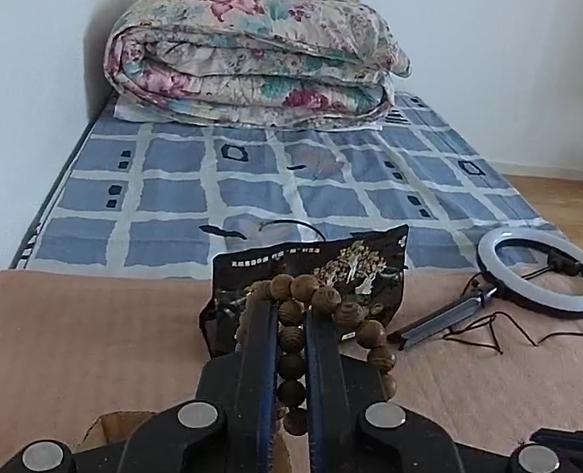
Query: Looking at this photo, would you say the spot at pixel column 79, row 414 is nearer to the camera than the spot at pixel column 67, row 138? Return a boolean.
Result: True
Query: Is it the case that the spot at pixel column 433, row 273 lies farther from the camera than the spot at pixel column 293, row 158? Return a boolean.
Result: False
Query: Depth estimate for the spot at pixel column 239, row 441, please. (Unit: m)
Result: 0.078 metres
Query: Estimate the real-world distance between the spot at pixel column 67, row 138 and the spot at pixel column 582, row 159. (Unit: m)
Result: 2.090 metres
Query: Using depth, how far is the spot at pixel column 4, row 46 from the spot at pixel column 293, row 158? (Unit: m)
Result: 0.651 metres
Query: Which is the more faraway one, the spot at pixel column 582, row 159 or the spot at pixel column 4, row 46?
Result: The spot at pixel column 582, row 159
